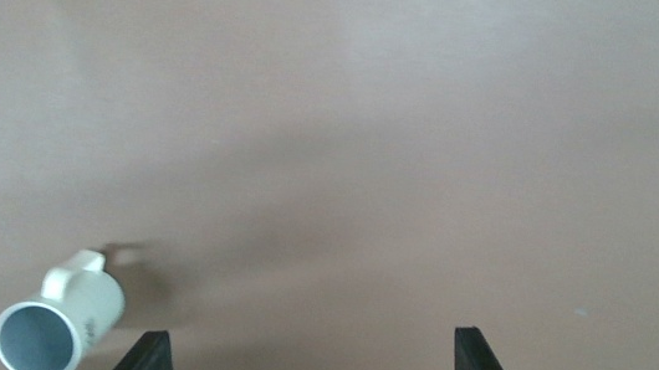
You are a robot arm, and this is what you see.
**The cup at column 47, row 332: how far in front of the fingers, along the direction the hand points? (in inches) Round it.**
12

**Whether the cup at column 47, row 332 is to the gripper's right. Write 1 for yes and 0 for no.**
0

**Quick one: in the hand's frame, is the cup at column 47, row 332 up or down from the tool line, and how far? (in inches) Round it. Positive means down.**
6

